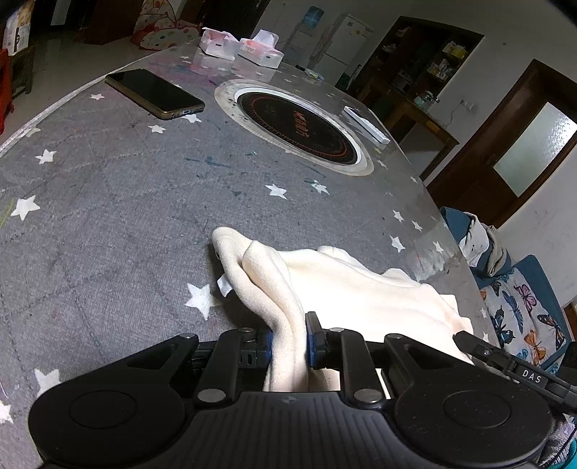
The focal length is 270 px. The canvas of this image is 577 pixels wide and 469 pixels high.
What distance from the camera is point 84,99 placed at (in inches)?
8.56

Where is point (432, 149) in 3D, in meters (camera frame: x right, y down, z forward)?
(1.469, -1.075, 2.334)

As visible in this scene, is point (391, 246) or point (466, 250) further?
point (466, 250)

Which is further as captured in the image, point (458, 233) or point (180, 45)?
point (458, 233)

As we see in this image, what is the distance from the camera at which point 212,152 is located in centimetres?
26.0

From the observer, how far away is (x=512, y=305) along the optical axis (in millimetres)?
1052

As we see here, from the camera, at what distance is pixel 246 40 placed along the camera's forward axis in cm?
59.6

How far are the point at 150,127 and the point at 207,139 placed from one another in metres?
0.07

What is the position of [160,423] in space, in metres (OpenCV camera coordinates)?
(-0.029, 0.038, 0.046)

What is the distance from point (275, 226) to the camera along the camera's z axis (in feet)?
0.76

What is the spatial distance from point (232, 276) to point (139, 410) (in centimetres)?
10.2

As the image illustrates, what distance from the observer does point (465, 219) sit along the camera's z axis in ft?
3.60

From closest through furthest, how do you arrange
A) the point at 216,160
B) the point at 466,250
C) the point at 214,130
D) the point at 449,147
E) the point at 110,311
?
the point at 110,311
the point at 216,160
the point at 214,130
the point at 466,250
the point at 449,147

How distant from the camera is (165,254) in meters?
0.17

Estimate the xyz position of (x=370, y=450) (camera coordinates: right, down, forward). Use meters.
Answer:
(0.016, 0.040, 0.042)

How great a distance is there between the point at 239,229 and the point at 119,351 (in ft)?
0.42

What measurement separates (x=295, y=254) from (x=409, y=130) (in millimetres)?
3227

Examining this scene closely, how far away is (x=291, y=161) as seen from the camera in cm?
32.3

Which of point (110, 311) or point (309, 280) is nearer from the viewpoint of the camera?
point (110, 311)

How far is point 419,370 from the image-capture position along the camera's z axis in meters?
0.07

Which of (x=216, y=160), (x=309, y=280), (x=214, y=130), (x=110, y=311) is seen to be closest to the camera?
(x=110, y=311)

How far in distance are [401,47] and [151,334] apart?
4732 mm

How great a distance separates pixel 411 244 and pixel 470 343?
6.63 inches
